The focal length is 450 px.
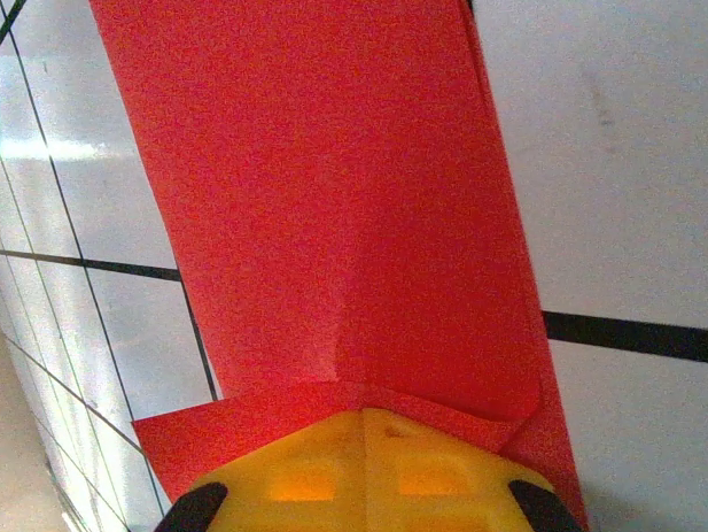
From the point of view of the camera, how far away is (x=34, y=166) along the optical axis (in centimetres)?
21.5

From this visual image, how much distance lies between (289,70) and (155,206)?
7.5cm

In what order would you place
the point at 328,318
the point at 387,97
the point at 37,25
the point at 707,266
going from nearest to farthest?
the point at 707,266 < the point at 387,97 < the point at 328,318 < the point at 37,25

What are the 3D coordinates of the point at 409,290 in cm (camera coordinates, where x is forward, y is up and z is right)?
(7.4, -0.4, 0.9)

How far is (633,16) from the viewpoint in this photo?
0.147 ft

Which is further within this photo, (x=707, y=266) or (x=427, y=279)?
(x=427, y=279)

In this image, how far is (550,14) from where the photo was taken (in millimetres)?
50

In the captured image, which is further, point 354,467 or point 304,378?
point 304,378

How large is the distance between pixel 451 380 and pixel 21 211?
0.289m

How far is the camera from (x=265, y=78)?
0.084 meters

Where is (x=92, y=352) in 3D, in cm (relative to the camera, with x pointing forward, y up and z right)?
(24.2, -4.6, -14.1)

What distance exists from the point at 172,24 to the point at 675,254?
105mm

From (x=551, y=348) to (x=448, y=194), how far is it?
2.5cm

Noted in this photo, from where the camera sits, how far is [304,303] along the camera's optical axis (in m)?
0.094

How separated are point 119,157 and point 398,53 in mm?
113

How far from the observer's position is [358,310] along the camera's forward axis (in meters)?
0.084

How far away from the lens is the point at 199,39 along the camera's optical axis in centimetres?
9.5

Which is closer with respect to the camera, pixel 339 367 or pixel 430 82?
pixel 430 82

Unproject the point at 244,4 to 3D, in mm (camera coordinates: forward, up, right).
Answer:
(82, 48, -20)

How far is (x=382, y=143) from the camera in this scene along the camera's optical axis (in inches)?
2.75

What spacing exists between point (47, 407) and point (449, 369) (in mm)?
484

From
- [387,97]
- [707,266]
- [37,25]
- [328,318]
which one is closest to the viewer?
[707,266]

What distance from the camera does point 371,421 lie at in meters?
0.082
